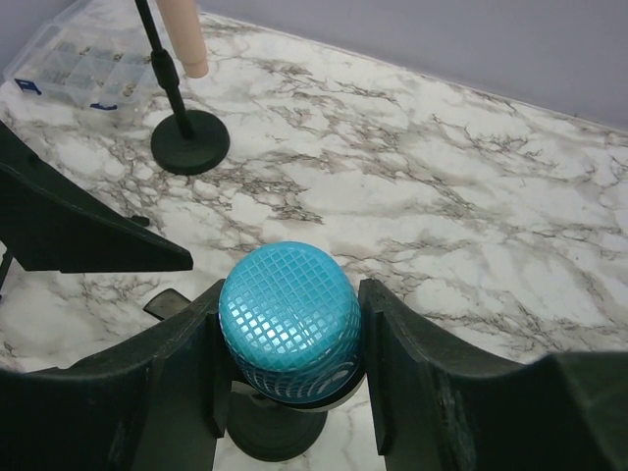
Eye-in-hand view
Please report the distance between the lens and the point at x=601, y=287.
48.0 cm.
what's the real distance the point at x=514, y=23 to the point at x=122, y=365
64.8 cm.
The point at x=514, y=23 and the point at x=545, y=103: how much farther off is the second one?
8.3 cm.
